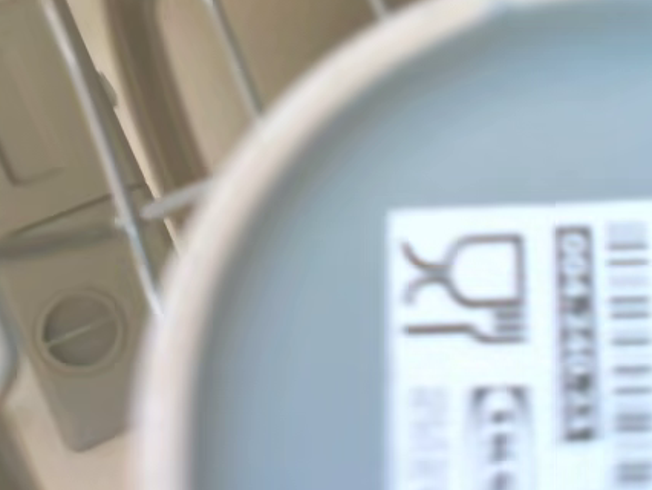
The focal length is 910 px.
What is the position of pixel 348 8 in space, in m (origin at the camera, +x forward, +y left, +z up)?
(0.454, -0.011, 0.117)

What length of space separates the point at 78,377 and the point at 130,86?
133 millimetres

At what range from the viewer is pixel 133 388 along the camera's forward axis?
1.316ft

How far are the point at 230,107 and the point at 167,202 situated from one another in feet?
0.206

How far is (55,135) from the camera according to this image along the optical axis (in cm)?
39.6

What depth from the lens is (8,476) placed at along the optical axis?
1.313 ft

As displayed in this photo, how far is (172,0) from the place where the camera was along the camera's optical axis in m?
0.438

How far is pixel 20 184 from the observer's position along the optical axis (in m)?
0.397

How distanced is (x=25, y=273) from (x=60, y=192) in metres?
0.038

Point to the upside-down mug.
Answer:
[495,317]

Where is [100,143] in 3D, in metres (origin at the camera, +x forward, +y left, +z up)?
(0.396, 0.097, 0.044)

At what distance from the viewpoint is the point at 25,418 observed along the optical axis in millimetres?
403

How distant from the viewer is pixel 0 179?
39.7 centimetres

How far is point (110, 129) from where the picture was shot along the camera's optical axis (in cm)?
40.3

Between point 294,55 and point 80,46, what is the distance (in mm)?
104
